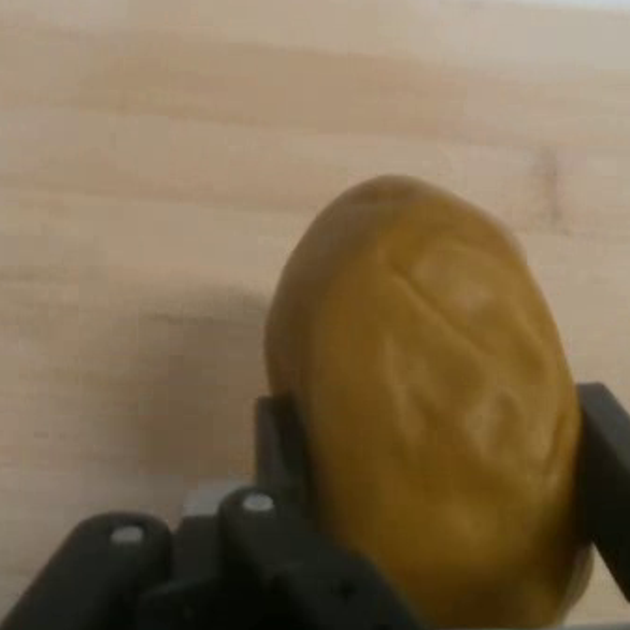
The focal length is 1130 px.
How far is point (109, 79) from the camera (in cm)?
29.4
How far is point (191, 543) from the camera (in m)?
0.14
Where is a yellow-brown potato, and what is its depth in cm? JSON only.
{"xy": [434, 399], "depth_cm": 16.6}
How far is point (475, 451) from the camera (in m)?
0.16
